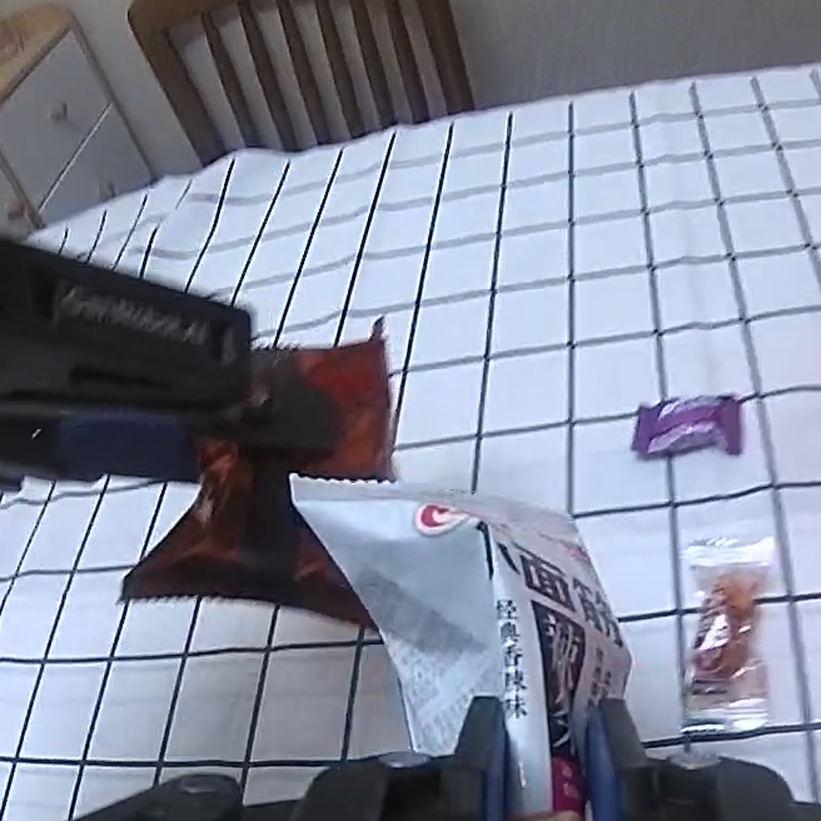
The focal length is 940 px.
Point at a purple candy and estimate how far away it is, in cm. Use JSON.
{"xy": [688, 428], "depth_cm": 33.5}
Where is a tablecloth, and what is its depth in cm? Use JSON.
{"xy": [695, 213], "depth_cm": 43.0}
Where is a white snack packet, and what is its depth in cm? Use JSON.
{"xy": [494, 620], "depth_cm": 12.9}
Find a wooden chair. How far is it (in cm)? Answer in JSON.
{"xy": [307, 25], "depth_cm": 103.4}
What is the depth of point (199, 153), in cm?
113.6
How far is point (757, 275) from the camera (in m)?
0.391
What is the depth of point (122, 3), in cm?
99.0
